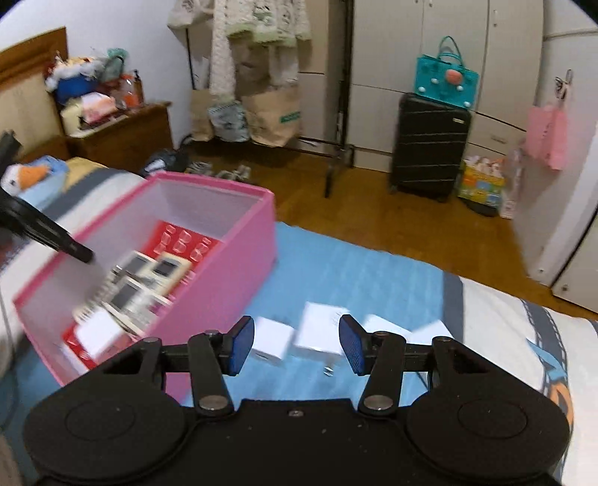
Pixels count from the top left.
Question: Find a white block and give the pixel.
Answer: column 98, row 333

Question: Which of these two is further from the camera: pixel column 199, row 67, pixel column 529, row 270?
Answer: Pixel column 199, row 67

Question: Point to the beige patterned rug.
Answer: There isn't a beige patterned rug in this view.

